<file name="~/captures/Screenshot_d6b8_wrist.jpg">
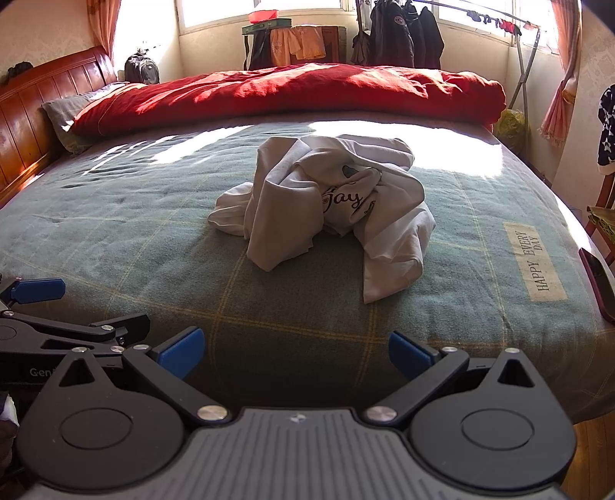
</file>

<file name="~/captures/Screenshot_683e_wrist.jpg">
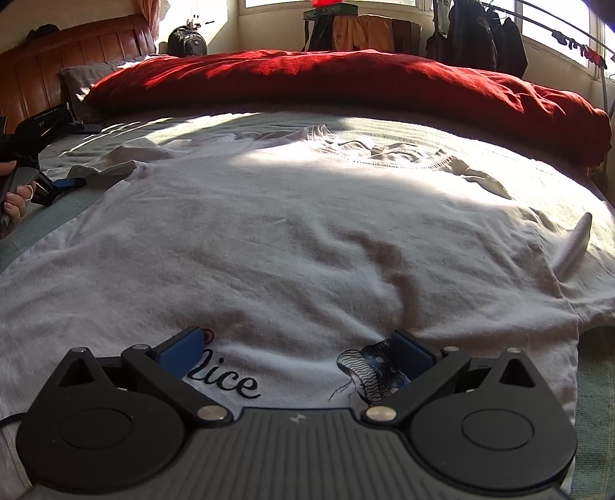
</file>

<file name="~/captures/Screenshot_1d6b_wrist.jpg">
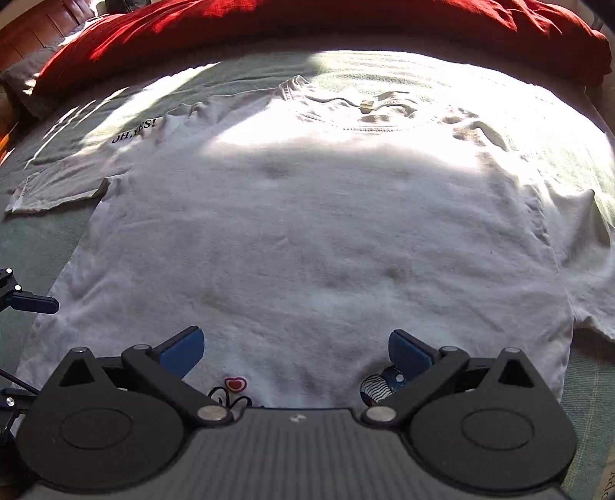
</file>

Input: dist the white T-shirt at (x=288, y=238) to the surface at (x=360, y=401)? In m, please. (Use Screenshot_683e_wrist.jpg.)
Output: 0.119 metres
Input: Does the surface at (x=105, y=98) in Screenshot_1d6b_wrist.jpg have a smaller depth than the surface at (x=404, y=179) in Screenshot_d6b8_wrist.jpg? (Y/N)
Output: N
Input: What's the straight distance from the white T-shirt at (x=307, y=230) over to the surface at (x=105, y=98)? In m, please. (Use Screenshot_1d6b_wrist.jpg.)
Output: 0.680 metres
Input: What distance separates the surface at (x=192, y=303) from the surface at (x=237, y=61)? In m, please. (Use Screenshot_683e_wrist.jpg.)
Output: 0.825 metres
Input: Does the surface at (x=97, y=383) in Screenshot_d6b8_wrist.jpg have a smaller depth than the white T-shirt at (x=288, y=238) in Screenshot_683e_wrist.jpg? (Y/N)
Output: Y
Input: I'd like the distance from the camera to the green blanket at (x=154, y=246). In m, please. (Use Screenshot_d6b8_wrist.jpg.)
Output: 0.376 metres
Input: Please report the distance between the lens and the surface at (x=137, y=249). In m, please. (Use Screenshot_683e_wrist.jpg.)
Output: 0.202 metres
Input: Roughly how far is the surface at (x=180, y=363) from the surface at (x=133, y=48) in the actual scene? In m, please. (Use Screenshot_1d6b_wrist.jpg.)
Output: 0.792 metres
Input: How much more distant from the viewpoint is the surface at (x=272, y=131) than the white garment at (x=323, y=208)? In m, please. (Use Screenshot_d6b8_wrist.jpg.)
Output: 0.396 metres
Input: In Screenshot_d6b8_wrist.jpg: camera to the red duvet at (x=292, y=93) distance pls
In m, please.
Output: 0.800 metres
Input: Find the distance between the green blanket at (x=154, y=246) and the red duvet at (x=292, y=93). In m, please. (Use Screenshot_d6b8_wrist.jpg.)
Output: 0.700 metres
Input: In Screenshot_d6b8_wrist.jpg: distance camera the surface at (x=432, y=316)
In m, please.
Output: 0.276 metres
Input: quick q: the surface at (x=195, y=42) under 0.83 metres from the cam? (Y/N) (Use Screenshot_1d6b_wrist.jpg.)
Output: Y
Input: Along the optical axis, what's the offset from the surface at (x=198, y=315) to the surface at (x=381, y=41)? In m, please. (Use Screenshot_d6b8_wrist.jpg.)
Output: 0.971 metres
